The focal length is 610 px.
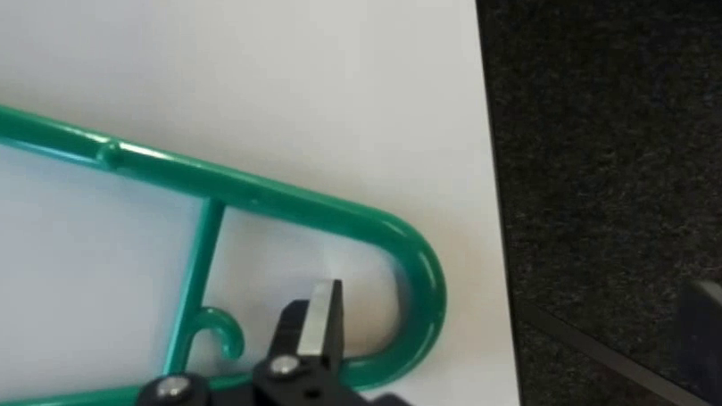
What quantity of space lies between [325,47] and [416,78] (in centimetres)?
2.4

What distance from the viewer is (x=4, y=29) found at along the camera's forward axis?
0.156m

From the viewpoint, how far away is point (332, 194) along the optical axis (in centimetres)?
15.5

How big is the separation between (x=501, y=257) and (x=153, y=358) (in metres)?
0.093

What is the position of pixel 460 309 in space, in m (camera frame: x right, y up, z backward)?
(0.026, -0.028, -0.156)

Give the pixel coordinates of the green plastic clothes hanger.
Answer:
[248,192]

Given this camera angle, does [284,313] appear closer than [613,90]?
Yes

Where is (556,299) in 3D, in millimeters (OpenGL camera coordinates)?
(299, -147, -916)

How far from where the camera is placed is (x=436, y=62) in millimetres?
153

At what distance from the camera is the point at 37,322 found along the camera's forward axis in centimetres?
15.9

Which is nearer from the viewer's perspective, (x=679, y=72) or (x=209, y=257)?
(x=209, y=257)

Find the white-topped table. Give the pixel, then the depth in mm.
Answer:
(324, 41), 154 mm

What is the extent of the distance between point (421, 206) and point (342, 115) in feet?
0.100

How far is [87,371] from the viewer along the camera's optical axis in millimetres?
159

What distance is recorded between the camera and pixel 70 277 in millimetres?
158

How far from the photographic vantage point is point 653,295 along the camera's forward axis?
91.6 centimetres

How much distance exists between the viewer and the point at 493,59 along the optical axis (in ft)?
2.932

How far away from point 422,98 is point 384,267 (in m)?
0.044
